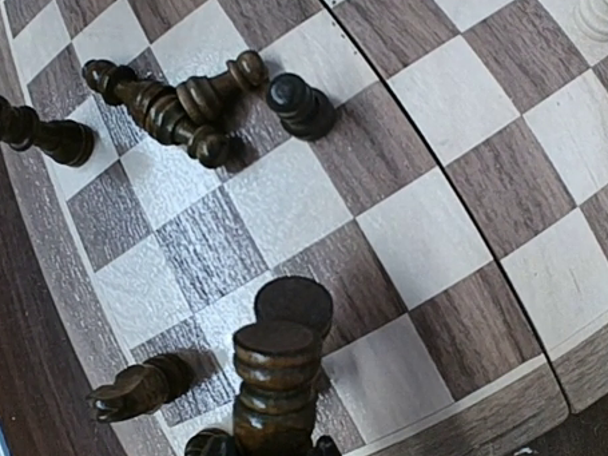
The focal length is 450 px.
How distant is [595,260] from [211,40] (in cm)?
13.9

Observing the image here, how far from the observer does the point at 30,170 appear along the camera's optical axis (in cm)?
16.1

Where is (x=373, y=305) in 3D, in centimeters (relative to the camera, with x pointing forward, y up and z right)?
(12.7, -2.2, 2.0)

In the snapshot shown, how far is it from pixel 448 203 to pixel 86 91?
13.6cm

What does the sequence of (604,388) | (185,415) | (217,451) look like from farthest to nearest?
(185,415) → (604,388) → (217,451)

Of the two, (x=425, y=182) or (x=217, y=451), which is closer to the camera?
(x=217, y=451)

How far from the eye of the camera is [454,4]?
0.124m

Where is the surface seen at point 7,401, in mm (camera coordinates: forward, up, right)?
(192, -94, -155)

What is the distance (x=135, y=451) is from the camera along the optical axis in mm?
144

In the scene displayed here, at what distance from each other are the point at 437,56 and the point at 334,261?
68mm

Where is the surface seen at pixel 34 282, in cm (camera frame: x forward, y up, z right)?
(18.9, -2.7, -12.8)

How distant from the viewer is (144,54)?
0.489ft

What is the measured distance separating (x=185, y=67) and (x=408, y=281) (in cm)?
10.0

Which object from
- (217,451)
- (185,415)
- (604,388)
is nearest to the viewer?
(217,451)

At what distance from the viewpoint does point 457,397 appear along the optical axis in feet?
0.394

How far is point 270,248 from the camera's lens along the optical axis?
0.443ft

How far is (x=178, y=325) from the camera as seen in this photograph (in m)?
0.142

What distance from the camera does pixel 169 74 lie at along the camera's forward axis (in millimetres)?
146

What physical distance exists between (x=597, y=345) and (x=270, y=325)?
0.319 feet

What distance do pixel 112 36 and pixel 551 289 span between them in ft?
0.570

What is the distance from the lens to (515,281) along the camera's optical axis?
118 millimetres

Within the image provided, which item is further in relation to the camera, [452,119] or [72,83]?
[72,83]

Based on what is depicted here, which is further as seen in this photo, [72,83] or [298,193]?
[72,83]
